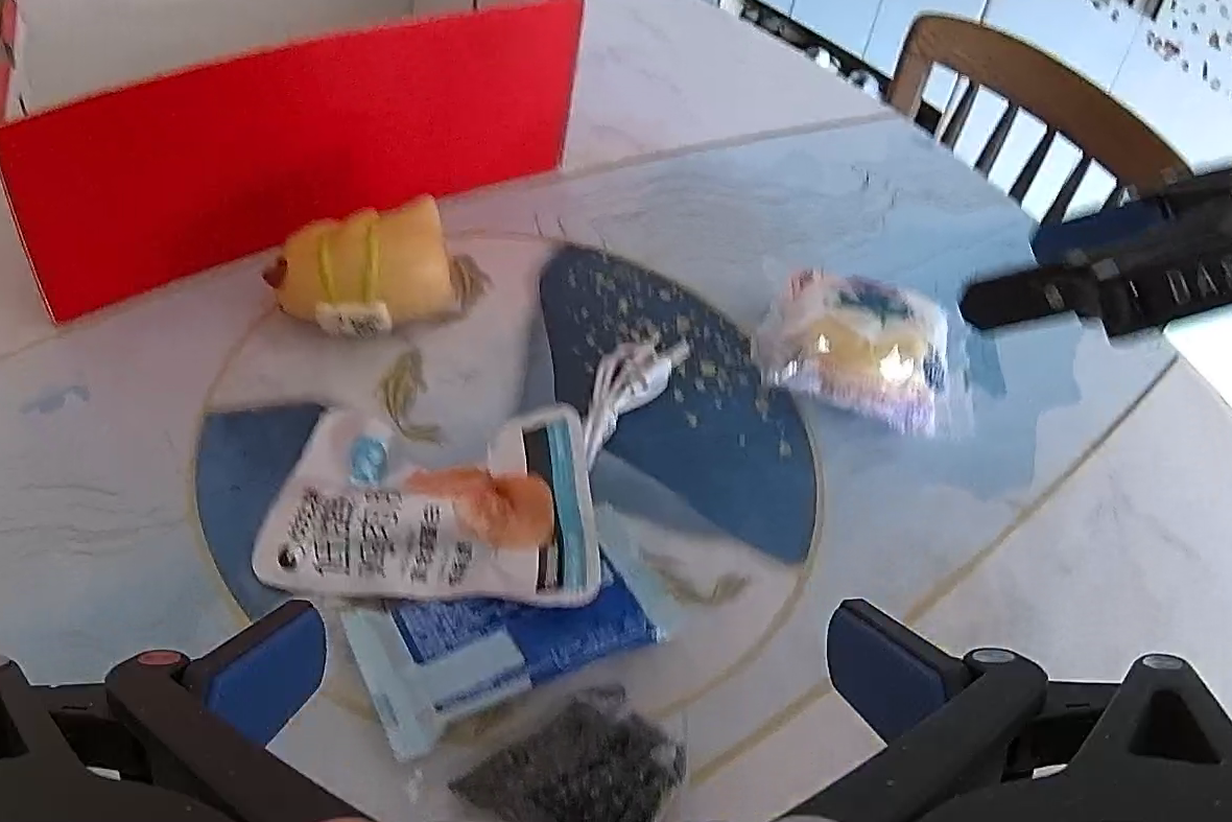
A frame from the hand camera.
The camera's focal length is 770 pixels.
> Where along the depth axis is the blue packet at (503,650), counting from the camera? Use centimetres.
22.0
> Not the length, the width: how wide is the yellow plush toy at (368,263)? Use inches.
1.9
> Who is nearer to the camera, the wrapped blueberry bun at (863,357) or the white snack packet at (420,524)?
white snack packet
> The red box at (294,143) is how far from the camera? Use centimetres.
30.6
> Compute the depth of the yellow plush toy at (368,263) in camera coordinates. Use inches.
11.3
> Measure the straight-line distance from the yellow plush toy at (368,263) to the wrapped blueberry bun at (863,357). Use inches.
7.8
